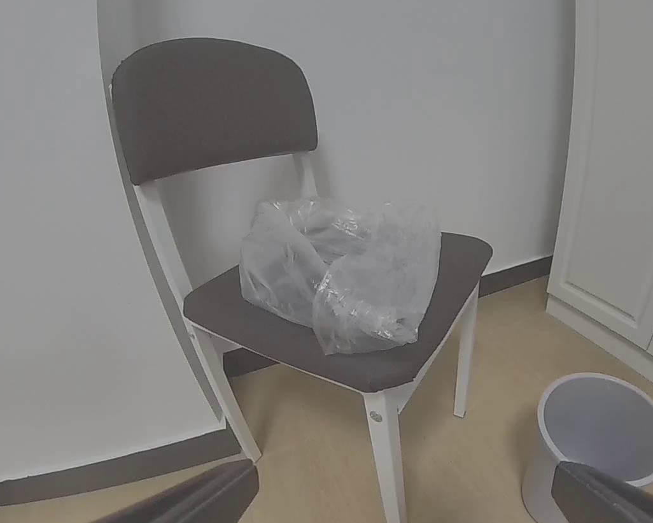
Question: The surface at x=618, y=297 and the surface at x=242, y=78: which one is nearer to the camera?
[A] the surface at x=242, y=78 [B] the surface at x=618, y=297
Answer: [A]

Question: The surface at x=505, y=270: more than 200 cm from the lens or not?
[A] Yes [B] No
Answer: [B]

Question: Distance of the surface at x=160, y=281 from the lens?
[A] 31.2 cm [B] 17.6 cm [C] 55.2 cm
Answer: [C]

